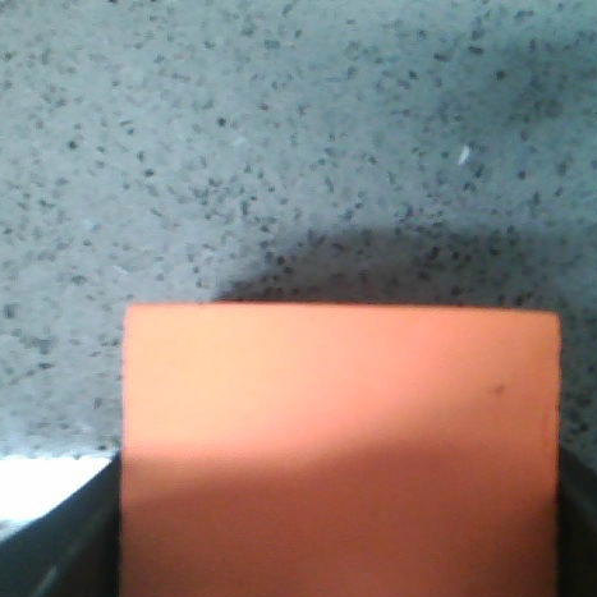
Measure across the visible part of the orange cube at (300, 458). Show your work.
Physical size ≈ 5.9 cm
Edge pixels: (123, 458), (556, 458)
Size in the image = 556 - 123 = 433 px
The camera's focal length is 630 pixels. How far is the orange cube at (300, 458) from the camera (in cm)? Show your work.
Depth = focal length · physical size / size in the image = 630 · 5.9 / 433 = 8.6 cm
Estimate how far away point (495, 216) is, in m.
0.149
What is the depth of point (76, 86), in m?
0.148
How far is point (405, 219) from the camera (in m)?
0.149
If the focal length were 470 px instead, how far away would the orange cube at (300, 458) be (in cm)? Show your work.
Depth = focal length · physical size / size in the image = 470 · 5.9 / 433 = 6.4 cm
